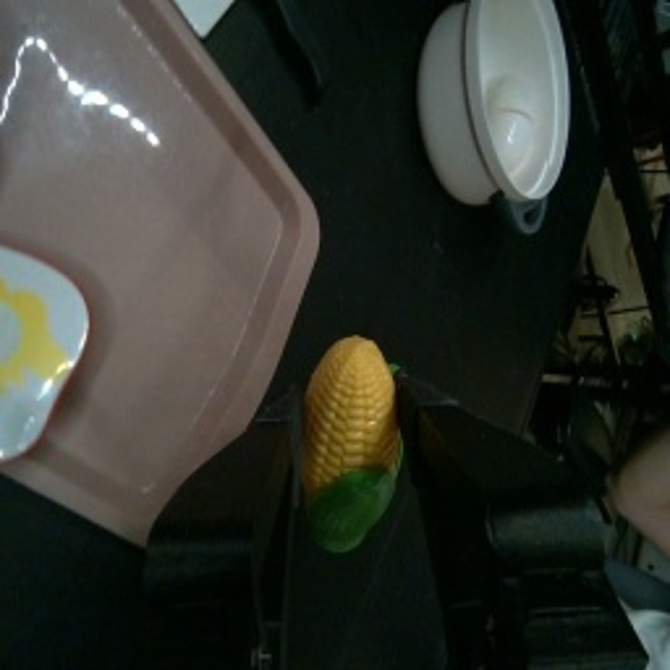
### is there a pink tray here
Yes

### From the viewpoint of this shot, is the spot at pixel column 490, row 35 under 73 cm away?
Yes

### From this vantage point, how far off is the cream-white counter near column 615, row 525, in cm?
I don't see any cream-white counter in this image.

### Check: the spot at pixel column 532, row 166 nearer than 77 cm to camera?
Yes

